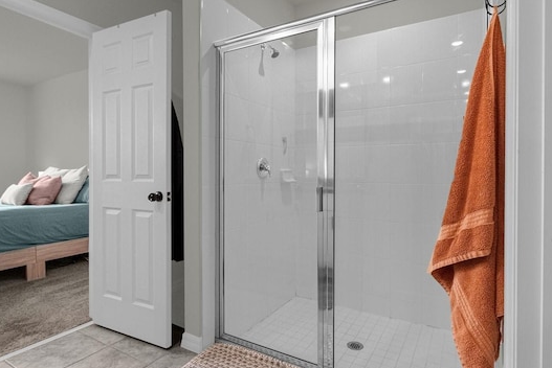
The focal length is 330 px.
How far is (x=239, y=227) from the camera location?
7.07 feet

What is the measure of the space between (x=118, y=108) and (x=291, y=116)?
1138 mm

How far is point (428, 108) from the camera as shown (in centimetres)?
212

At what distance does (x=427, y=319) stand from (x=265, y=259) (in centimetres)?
117

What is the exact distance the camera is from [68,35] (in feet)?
13.5

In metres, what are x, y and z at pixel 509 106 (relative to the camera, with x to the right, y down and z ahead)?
(0.50, -0.17, 0.68)

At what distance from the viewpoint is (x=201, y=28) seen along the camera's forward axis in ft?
6.34

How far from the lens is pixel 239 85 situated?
2113mm

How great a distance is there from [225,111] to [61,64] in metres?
4.54

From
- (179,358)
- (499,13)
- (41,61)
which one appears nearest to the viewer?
(499,13)

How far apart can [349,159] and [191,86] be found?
45.8 inches

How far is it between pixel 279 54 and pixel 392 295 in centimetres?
185

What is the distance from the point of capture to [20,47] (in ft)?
14.6

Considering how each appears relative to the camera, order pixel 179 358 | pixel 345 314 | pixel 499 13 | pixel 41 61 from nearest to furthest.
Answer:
pixel 499 13, pixel 179 358, pixel 345 314, pixel 41 61

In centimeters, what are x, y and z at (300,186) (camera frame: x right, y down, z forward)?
(18, 2, 233)

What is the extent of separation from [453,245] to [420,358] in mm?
1310

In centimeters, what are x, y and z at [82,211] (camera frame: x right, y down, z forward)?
(-228, 32, 400)

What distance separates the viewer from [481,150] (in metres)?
0.85

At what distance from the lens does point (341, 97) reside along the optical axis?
7.53ft

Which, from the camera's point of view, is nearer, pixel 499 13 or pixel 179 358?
pixel 499 13

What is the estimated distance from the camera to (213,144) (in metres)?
2.05

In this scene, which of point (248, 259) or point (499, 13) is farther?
point (248, 259)
